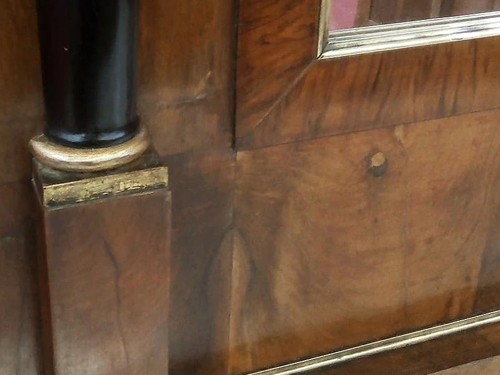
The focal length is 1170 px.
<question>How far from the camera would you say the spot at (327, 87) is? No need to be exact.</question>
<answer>Approximately 0.69 metres.</answer>
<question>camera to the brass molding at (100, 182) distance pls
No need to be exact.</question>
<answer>It's 0.62 metres away.</answer>
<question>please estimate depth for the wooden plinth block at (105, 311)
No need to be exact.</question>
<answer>Its depth is about 0.65 metres.</answer>
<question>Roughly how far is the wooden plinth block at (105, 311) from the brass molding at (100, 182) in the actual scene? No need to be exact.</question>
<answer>roughly 0.08 metres</answer>
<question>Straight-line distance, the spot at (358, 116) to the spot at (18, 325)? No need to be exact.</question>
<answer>Approximately 0.24 metres.</answer>
